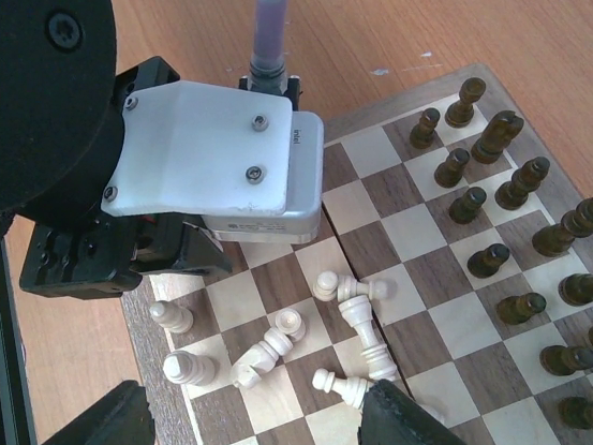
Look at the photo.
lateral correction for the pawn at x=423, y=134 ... right
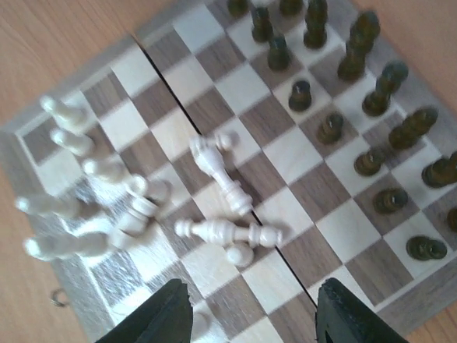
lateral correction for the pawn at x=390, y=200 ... right
